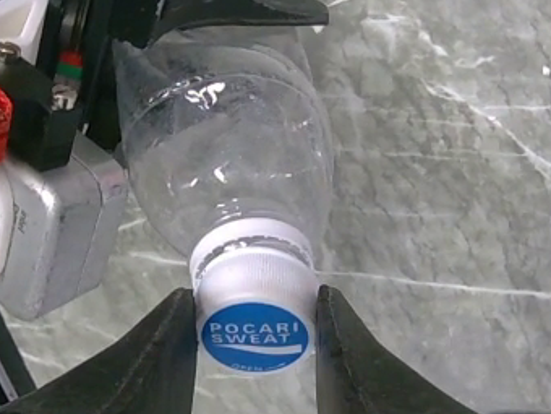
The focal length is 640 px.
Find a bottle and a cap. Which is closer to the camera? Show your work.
Bottle: at (222, 114), depth ≈ 18.5 cm
Cap: at (255, 280), depth ≈ 13.9 cm
Depths: 13.9 < 18.5
Answer: cap
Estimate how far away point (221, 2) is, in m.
0.212
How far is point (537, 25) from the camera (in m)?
0.325
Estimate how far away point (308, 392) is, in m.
0.405
